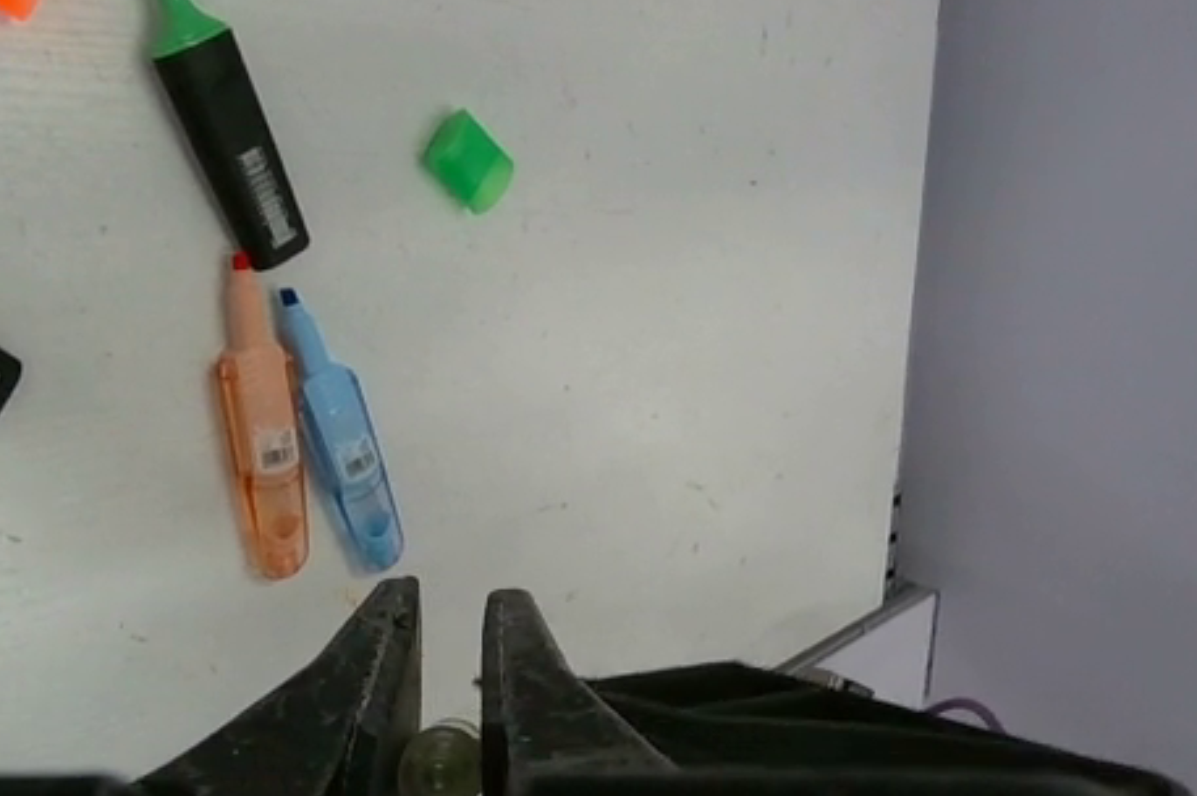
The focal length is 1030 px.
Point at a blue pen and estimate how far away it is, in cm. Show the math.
Location: (336, 417)
Opposite edges: (308, 437), (368, 419)
Apparent span = sqrt((368 - 308)^2 + (437 - 419)^2) = 63 px
Real span: about 2.3 cm
Depth = focal length * real span / apparent span = 1030 * 2.3 / 63 = 37.6 cm
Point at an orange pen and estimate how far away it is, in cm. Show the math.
Location: (255, 370)
Opposite edges: (234, 258), (286, 573)
Apparent span = sqrt((286 - 234)^2 + (573 - 258)^2) = 319 px
Real span: about 11.4 cm
Depth = focal length * real span / apparent span = 1030 * 11.4 / 319 = 36.8 cm
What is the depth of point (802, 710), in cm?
22.9
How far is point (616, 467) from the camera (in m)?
0.509
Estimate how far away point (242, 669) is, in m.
0.385
